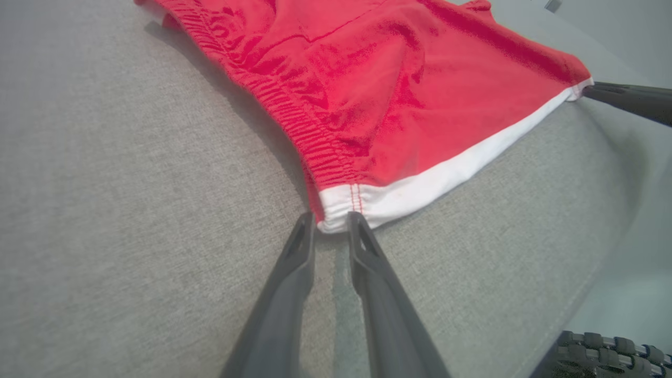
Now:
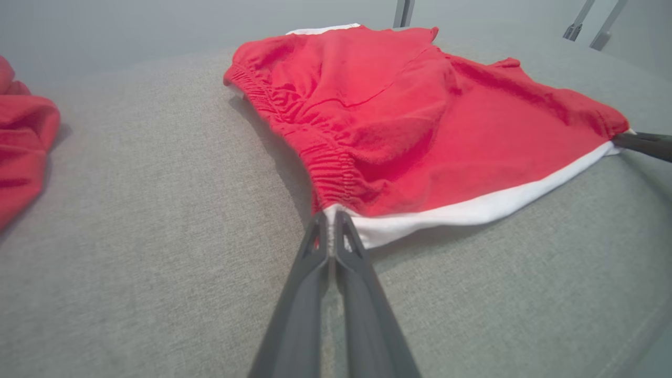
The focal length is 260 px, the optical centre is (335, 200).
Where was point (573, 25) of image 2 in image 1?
out of view
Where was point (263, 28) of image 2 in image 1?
out of view
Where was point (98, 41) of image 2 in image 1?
out of view
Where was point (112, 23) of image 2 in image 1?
out of view
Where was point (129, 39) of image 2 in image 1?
out of view
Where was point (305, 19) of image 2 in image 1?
out of view
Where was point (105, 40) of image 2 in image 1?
out of view
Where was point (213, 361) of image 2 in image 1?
out of view
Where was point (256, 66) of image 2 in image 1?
out of view
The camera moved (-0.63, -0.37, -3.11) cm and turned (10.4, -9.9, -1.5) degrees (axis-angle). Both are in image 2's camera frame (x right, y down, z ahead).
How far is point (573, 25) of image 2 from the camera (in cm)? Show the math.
Same point in image 1: out of view, so can't triangulate
Depth by eye: about 103.2 cm
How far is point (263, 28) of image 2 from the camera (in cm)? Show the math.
Same point in image 1: out of view, so can't triangulate
Depth by eye: about 59.2 cm
